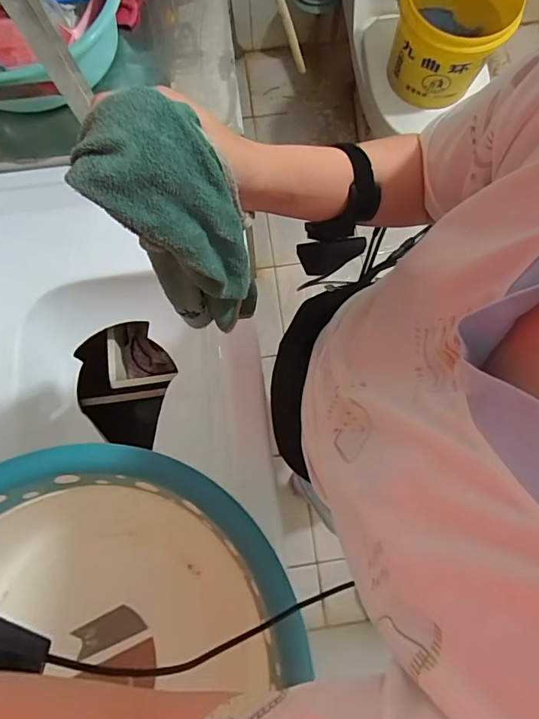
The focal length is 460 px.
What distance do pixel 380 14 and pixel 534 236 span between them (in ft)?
4.58

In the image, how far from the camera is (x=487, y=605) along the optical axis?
20.2 cm

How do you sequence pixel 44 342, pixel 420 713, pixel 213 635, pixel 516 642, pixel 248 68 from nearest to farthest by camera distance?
1. pixel 516 642
2. pixel 420 713
3. pixel 213 635
4. pixel 44 342
5. pixel 248 68

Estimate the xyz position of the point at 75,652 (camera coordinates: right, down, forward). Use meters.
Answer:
(-0.244, 0.362, 0.658)

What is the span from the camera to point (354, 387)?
413 millimetres

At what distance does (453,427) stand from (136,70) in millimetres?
783

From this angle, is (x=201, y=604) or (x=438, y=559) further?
(x=201, y=604)

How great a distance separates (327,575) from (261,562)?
93.1 cm

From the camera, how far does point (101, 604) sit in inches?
26.99

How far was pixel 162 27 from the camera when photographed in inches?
47.47

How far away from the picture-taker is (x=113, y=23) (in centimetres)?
69.6

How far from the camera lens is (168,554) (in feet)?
2.32

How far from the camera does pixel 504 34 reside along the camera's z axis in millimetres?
875

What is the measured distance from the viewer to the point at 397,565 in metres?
0.27

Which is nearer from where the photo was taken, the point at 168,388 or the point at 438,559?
the point at 438,559

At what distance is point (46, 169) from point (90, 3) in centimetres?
28.6

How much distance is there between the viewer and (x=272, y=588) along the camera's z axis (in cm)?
53.6

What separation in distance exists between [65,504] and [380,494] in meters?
0.55

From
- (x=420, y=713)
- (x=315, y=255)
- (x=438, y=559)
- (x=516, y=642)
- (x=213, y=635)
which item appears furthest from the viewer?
(x=213, y=635)

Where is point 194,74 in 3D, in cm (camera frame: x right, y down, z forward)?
(-12.3, -46.7, 70.0)

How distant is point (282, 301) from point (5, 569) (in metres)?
1.03

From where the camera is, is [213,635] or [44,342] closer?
[213,635]

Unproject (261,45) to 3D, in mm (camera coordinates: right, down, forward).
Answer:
(-33, -1268, 1706)
